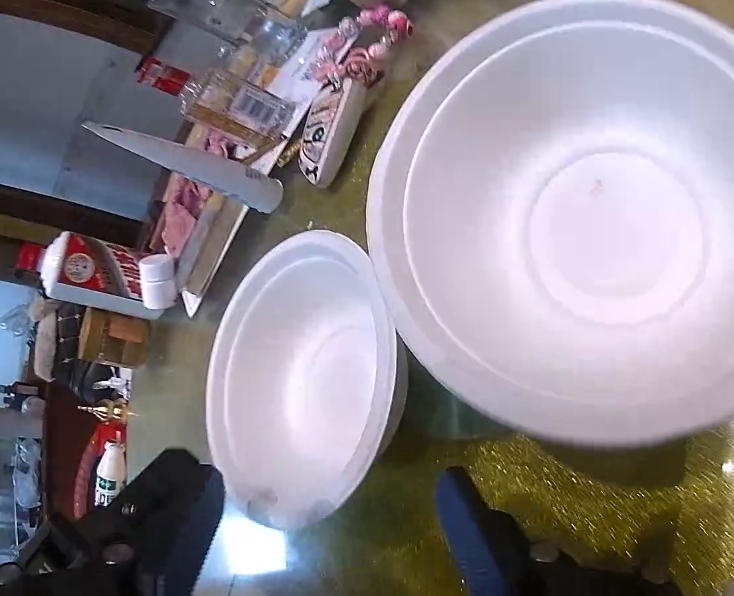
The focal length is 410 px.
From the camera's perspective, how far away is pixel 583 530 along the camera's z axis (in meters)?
0.118

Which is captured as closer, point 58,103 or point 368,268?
point 368,268

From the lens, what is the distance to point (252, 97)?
31.2 centimetres

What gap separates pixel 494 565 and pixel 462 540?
0.061ft

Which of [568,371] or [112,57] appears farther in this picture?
[112,57]

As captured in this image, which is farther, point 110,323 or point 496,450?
point 110,323

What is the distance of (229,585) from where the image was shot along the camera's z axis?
0.271 m

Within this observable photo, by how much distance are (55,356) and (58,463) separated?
28.52 inches

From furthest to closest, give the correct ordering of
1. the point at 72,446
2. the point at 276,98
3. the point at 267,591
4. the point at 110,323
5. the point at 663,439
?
the point at 72,446
the point at 110,323
the point at 276,98
the point at 267,591
the point at 663,439

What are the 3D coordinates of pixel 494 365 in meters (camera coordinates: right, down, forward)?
(0.035, 0.018, 0.108)

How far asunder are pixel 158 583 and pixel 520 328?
0.416 feet

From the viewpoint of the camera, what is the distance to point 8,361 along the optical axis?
3.420 ft

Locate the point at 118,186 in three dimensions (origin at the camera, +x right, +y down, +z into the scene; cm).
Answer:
(-113.8, -57.3, 162.4)

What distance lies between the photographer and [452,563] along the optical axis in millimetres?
147

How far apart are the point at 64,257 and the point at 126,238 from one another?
1.441 m

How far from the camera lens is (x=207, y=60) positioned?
1.249 meters

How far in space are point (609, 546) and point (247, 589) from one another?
27.6 cm

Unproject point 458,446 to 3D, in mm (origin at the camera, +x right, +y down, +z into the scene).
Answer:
(40, 62, 164)

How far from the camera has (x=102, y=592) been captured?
5.2 cm

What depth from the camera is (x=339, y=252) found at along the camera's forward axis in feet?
0.546

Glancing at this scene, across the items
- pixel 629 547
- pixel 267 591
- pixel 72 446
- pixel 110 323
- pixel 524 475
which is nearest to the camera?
pixel 629 547

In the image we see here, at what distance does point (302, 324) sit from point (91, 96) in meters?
1.660

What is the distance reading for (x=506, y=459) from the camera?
0.148m
